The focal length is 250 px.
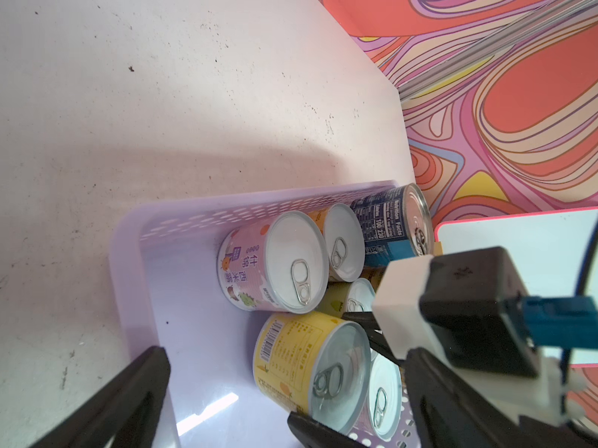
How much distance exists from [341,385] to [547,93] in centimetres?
79.0

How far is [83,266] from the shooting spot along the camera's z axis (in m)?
0.143

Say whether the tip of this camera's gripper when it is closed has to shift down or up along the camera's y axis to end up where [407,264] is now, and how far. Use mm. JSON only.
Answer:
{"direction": "up", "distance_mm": 31}

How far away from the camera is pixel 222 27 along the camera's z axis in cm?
26.4

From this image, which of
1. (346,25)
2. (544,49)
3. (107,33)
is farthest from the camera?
(544,49)

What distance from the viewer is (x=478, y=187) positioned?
683 mm

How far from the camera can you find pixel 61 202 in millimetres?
140

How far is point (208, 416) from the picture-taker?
18.4cm

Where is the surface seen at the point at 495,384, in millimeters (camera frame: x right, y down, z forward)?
(73, 56, 99)

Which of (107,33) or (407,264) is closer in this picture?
(407,264)

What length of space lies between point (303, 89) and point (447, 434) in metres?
0.375

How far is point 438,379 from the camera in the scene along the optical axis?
0.081 meters

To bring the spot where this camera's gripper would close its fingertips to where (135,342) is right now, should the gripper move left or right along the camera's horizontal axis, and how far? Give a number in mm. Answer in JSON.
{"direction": "left", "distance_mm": 56}

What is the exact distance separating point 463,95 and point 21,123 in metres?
0.889

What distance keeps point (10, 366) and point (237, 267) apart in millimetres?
126

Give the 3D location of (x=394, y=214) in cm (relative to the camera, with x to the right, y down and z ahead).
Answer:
(9.6, -1.0, 26.1)

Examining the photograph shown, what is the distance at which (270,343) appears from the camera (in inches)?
7.75

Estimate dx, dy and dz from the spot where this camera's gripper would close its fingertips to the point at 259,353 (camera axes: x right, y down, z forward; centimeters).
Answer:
(-2.7, 4.8, 10.4)

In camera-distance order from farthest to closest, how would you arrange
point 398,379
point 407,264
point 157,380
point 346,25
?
point 346,25 → point 398,379 → point 407,264 → point 157,380

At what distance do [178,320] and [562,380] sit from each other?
0.206 metres

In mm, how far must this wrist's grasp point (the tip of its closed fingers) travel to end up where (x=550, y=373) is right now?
102

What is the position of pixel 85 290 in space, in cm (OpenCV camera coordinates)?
(-12.7, 3.7, 14.2)

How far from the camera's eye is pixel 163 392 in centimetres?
9.2

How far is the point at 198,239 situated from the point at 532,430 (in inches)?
8.27

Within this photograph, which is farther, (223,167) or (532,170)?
(532,170)

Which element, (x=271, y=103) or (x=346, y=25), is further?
(x=346, y=25)

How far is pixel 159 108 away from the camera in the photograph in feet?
0.639
